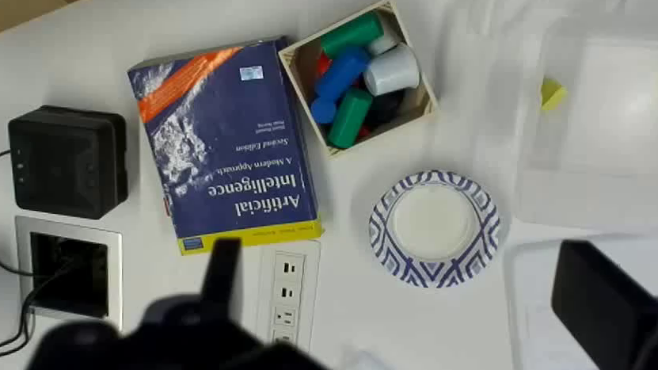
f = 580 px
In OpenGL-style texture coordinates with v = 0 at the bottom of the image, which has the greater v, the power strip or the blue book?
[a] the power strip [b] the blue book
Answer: b
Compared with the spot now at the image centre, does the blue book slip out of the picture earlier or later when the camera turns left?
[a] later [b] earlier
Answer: a
